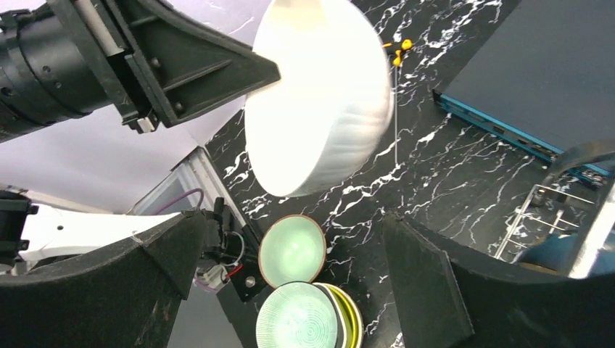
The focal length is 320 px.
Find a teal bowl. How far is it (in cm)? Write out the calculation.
Position in the image: (293, 244)
Opposite edges: (258, 255), (326, 244)
Size in pixels = √((326 − 258)² + (255 − 244)²) = 69 px
Physical size ≈ 11.6 cm
Distance = focal length × physical size / size in pixels = 320 × 11.6 / 69 = 53.8 cm
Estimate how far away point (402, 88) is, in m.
0.590
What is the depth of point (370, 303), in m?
0.479
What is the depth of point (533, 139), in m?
0.426
